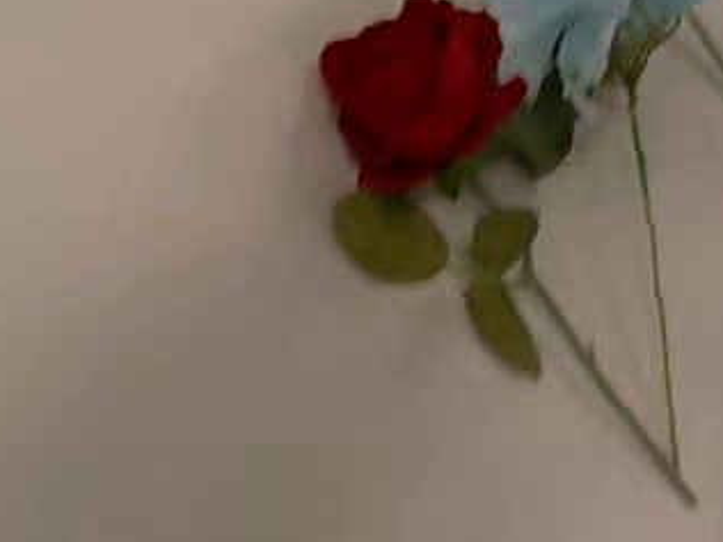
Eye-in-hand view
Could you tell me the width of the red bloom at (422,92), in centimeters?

around 8.1cm

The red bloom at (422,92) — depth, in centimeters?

around 37.5cm

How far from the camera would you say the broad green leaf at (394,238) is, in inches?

around 16.4in

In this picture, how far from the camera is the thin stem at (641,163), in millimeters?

around 541mm

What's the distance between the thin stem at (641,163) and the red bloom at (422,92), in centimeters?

around 22.3cm

